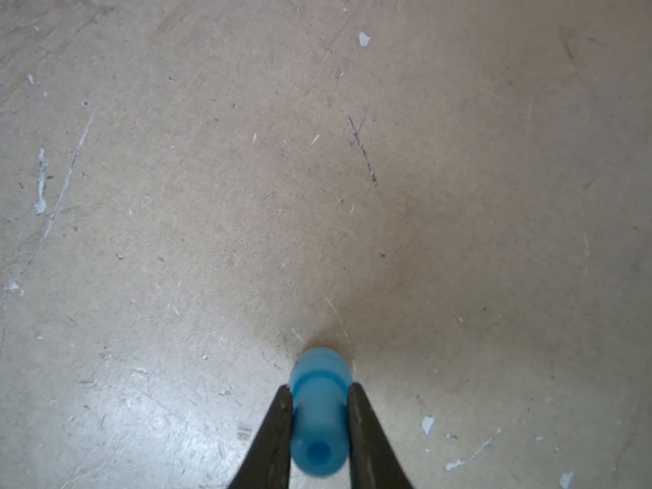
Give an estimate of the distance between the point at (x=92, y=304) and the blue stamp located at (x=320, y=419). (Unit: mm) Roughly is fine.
Estimated: 108 millimeters.
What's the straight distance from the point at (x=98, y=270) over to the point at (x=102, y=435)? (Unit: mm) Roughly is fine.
It comes to 67 millimeters.
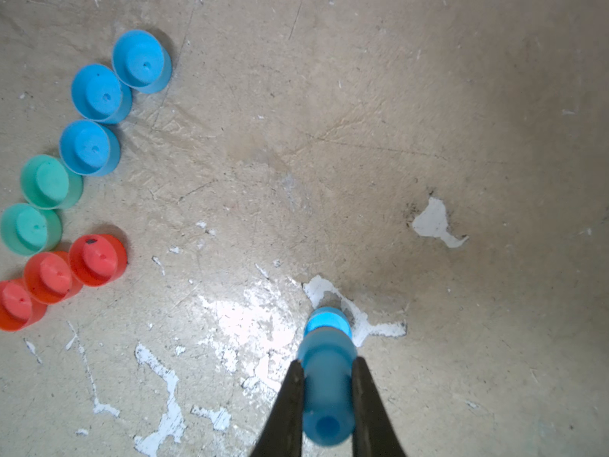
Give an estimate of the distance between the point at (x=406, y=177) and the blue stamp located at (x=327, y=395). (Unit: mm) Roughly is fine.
Estimated: 105 millimeters.
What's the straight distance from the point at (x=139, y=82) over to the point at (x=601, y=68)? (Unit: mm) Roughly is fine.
It comes to 244 millimeters.
